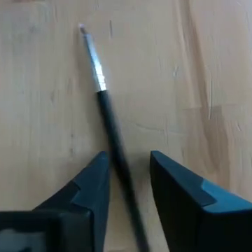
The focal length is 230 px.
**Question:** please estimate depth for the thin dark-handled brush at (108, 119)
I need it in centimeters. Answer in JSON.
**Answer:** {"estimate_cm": 10.3}

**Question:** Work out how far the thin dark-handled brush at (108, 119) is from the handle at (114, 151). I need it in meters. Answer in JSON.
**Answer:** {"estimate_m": 0.015}

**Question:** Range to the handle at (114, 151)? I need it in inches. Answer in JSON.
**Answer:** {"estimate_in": 4.0}

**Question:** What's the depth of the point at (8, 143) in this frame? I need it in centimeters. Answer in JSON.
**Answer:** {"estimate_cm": 10.0}

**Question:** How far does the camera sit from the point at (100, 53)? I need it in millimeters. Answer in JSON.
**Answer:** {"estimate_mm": 106}

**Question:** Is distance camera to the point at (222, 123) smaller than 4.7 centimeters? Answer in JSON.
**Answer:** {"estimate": false}

